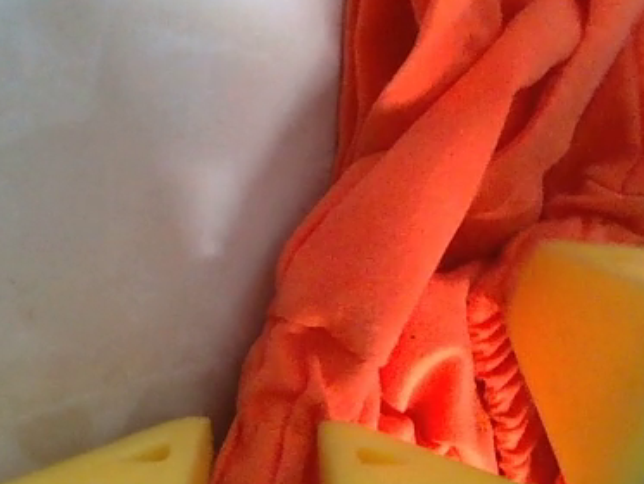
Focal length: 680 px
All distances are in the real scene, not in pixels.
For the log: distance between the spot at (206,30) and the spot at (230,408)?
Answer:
Approx. 2.2 inches
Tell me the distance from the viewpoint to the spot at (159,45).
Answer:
Approx. 3.1 inches
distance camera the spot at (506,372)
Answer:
Approx. 4.7 inches
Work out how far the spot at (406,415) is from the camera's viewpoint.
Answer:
Approx. 4.6 inches
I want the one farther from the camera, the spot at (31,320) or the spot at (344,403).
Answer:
The spot at (344,403)
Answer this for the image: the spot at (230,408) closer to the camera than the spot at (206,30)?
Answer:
No
